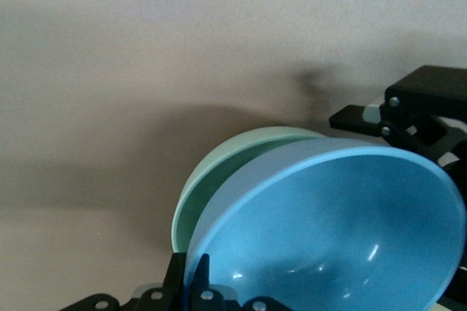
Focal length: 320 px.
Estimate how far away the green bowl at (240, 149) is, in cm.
18.8
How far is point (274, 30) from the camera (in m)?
0.196
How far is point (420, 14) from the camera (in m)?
0.201
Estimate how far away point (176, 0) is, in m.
0.183
